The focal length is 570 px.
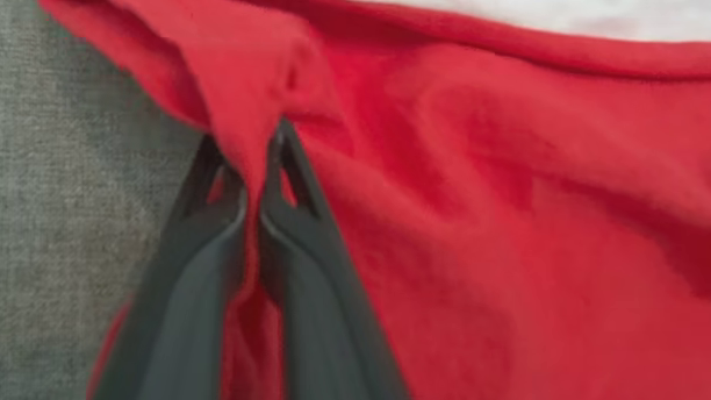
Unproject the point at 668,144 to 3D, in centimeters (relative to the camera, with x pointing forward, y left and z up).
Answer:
(16.1, -7.9, 1.5)

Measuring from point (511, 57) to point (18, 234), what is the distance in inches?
4.79

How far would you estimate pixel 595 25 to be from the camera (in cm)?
15.7

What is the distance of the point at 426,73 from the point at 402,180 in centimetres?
2.6

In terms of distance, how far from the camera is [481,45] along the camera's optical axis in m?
0.146

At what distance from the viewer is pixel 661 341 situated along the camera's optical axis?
0.508 feet

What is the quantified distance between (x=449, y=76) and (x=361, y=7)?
2.6 centimetres

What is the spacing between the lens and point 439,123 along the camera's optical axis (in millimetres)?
136

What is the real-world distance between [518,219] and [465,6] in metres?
0.052

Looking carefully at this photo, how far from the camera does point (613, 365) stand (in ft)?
0.483

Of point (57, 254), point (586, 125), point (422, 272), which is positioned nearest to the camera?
point (57, 254)

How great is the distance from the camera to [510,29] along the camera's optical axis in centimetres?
14.5

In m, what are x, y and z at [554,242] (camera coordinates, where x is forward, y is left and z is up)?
(0.146, -0.045, -0.009)

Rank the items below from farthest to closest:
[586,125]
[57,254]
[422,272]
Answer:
[586,125] > [422,272] > [57,254]

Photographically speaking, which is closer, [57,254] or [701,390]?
[57,254]

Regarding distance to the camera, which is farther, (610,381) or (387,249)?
(610,381)

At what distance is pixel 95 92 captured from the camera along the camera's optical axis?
0.110 metres

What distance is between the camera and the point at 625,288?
15.2 cm

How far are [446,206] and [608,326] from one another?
0.049 metres

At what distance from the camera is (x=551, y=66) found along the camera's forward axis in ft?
0.503

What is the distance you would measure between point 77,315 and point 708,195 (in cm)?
14.6

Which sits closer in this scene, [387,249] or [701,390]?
[387,249]

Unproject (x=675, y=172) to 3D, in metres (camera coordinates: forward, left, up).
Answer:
(0.152, -0.075, 0.007)
